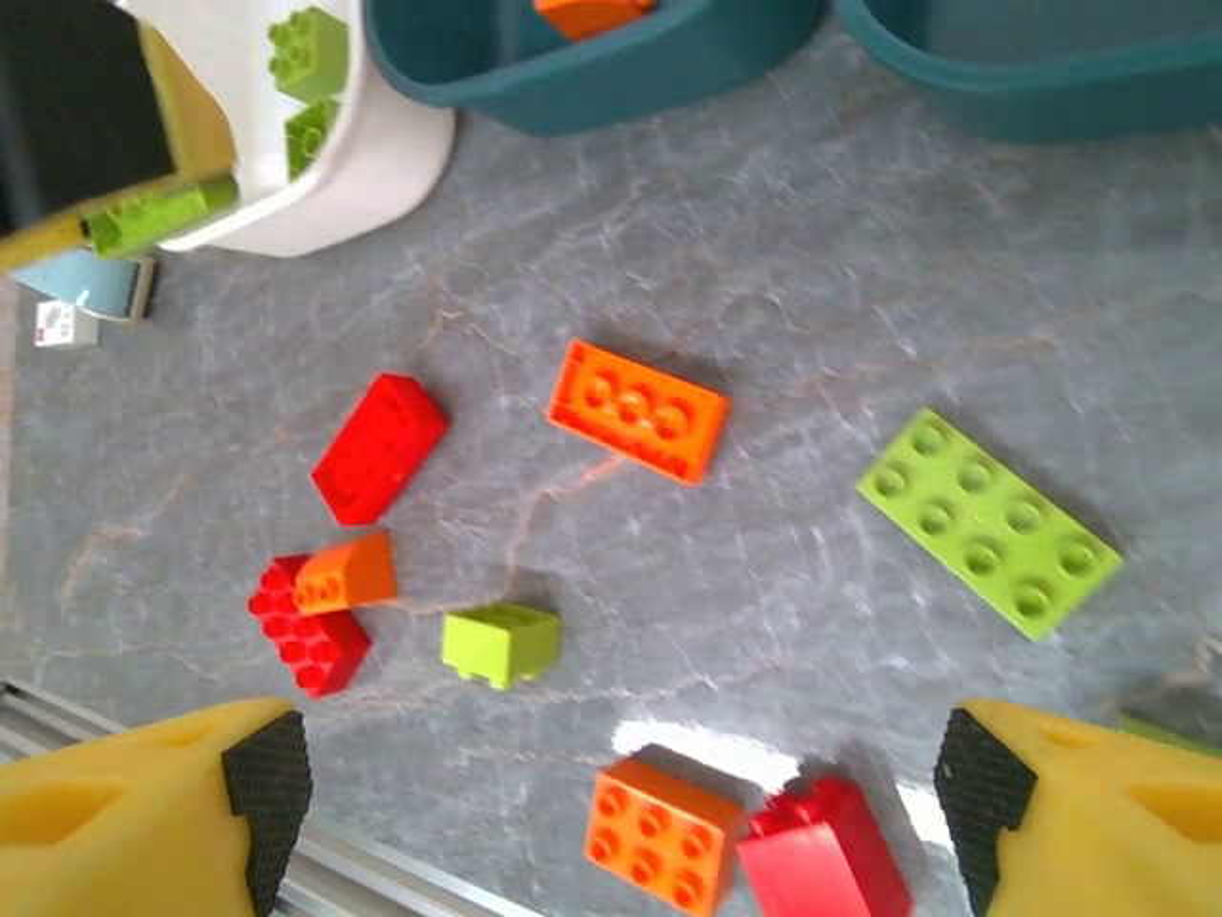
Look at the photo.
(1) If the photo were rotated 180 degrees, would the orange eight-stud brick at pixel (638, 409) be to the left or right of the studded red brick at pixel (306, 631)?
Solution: Left
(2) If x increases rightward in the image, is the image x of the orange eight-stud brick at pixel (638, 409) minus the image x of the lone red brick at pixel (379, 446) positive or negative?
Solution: Positive
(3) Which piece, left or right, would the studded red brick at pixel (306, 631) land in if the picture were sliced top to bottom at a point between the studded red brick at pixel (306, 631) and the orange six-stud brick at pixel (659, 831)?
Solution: Left
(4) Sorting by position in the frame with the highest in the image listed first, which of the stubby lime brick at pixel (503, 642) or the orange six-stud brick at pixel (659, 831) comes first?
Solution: The stubby lime brick
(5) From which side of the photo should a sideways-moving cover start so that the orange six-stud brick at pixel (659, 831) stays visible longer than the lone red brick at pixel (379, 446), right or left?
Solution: Left
